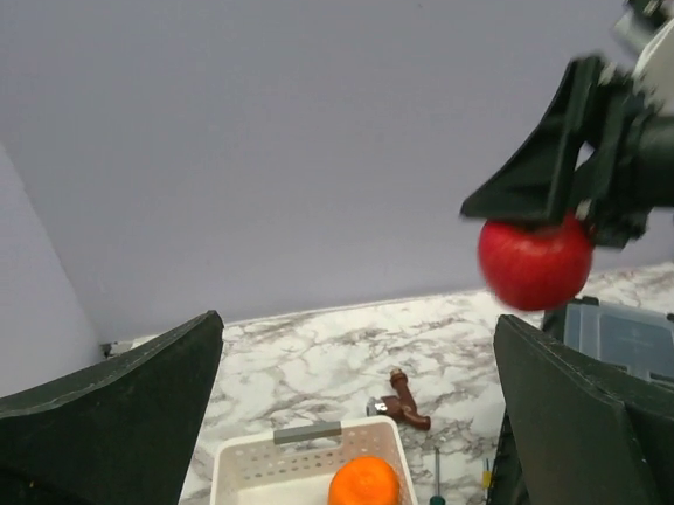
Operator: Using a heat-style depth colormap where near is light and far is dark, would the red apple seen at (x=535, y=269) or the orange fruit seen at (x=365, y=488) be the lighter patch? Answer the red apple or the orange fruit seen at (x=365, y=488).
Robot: the red apple
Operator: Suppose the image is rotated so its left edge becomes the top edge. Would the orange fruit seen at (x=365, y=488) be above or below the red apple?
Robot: above
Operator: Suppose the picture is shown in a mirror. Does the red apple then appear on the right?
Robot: no
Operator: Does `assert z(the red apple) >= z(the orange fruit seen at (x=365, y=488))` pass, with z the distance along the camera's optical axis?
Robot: no
